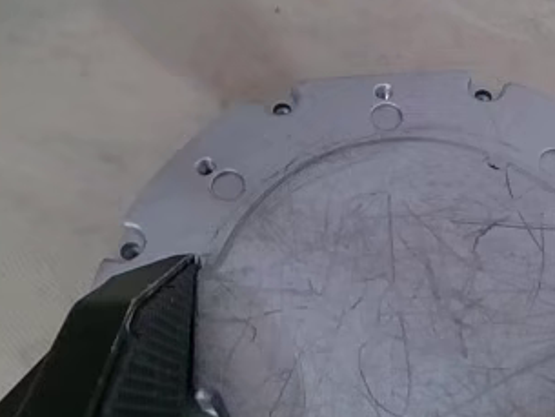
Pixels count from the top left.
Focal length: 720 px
- Estimate how far from the lens point (230, 186) is. (Unit: mm) Just the number.
= 112
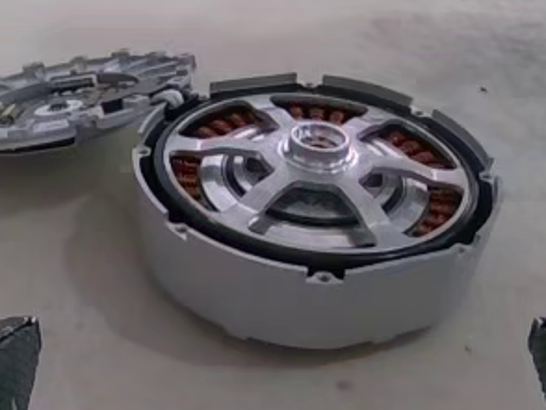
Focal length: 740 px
- Estimate how far from the lens point (420, 130) is. (Unit: mm) Just the number.
= 215
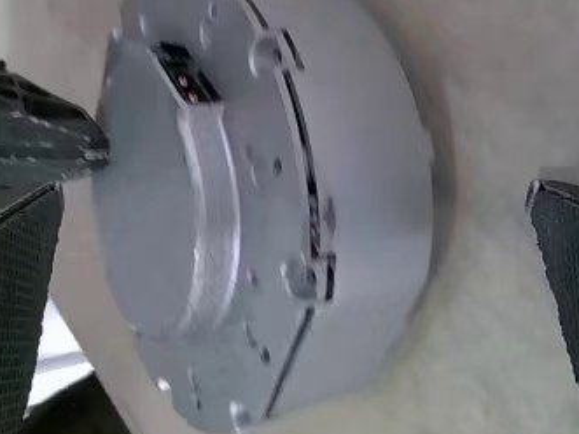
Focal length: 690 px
- Estimate how far from the lens point (417, 422) is. (Unit: mm) Just the number.
= 139
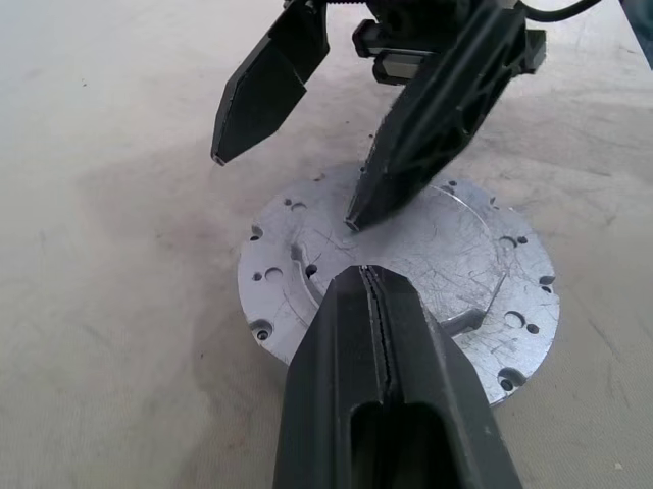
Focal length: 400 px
- Estimate how far from the lens point (504, 329) is. (Unit: mm) Just the number.
= 103
